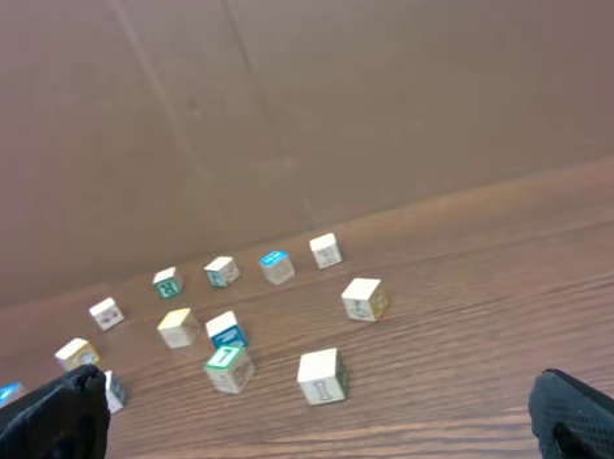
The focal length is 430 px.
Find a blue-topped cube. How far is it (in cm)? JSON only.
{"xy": [276, 266], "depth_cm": 52.9}
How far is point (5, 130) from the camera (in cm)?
67.0
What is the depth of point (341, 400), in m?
0.336
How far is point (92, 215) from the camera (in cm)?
72.2
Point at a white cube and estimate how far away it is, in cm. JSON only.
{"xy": [322, 374], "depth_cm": 32.7}
